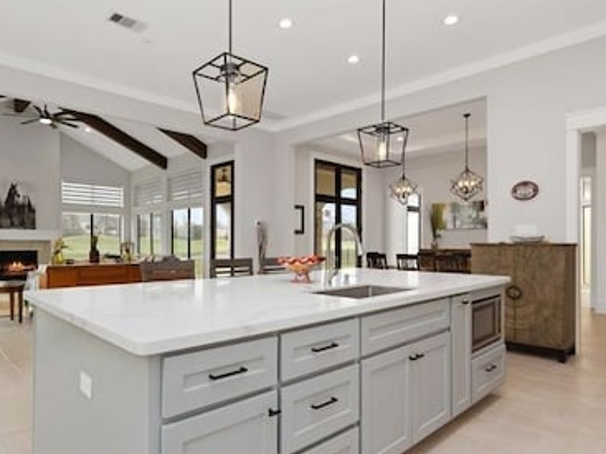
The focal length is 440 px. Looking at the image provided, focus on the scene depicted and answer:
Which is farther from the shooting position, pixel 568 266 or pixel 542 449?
pixel 568 266

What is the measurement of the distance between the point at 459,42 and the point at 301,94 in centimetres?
227

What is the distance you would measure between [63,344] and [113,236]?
36.9ft

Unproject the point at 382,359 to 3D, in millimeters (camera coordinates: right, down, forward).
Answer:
(339, 590, 1961)

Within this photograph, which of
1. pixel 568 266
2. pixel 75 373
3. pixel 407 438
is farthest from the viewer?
pixel 568 266

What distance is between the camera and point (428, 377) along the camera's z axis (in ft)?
7.60

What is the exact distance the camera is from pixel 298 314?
1.56 metres

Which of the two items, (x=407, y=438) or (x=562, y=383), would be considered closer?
(x=407, y=438)

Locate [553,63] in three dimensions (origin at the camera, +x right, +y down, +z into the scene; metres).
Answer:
(2.47, -1.62, 4.76)

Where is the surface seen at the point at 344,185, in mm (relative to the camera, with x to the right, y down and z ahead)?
(825, -863, 9661)

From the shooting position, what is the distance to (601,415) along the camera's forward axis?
290cm

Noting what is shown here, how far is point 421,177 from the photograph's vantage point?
10401 millimetres

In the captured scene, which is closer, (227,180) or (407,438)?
(407,438)

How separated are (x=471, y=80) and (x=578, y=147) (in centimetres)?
139

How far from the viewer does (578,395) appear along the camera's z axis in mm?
3265

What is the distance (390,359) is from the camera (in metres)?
2.01

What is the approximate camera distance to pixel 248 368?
54.2 inches

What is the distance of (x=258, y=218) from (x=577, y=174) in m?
4.54

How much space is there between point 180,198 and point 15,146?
378 cm

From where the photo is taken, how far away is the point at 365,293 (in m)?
2.77

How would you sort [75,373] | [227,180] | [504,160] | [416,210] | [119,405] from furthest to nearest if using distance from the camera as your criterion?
[416,210]
[227,180]
[504,160]
[75,373]
[119,405]

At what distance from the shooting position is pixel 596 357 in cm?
434

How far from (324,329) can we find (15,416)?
222cm
